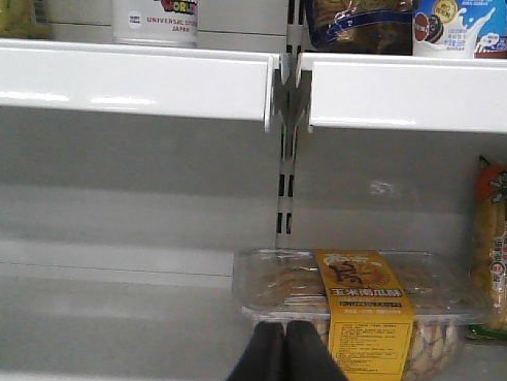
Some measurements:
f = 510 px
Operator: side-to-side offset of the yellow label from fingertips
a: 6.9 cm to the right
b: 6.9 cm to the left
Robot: a
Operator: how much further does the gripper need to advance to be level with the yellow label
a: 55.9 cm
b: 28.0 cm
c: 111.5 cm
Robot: b
